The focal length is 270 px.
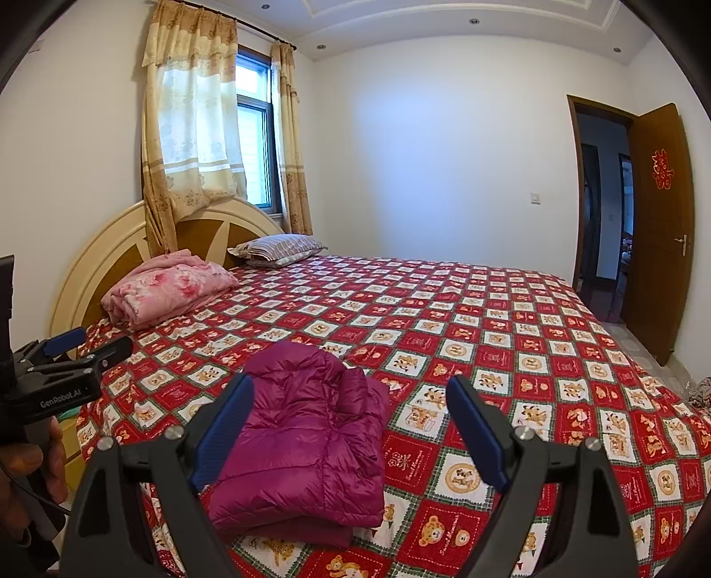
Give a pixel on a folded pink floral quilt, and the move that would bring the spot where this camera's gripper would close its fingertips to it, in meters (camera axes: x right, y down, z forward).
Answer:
[169, 287], offset (-0.687, -0.099, 0.763)

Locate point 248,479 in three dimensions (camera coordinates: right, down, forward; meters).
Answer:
(-0.103, 0.185, 0.229)

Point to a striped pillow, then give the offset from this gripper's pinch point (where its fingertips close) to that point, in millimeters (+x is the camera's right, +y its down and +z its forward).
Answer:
(280, 249), offset (-412, -370, 1504)

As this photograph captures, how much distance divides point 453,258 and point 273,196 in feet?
5.468

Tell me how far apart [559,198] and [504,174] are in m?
0.551

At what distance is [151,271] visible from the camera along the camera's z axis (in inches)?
37.18

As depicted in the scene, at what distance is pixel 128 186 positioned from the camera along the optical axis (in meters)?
0.991

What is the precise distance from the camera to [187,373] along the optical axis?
55.7 cm

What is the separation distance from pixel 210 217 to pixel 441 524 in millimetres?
1768

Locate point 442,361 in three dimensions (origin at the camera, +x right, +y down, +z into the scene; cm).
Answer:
(21.6, 13.1, 58.3)

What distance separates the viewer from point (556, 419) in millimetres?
342

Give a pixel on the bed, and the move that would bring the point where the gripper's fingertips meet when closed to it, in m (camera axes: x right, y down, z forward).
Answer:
[511,338], offset (0.445, 0.058, 0.510)

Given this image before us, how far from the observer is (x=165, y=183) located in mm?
1125

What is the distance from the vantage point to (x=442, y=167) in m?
2.071

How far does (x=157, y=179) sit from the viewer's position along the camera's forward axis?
1067mm

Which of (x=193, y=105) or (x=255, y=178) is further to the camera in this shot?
(x=255, y=178)

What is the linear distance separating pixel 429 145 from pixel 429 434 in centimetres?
238.4

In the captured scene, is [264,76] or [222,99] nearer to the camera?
[222,99]

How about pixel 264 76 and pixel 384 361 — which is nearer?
pixel 384 361

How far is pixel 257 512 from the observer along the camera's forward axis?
200 millimetres
